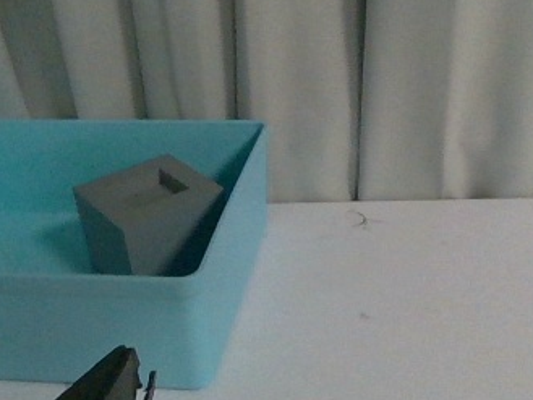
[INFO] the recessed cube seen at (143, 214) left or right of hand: Left
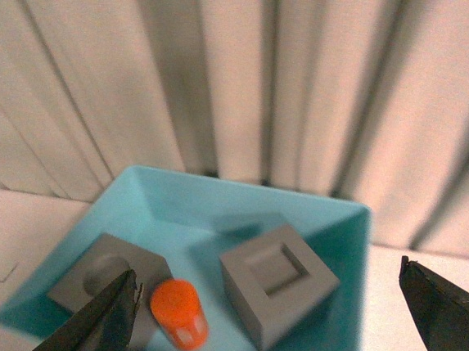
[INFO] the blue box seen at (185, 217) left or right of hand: Left
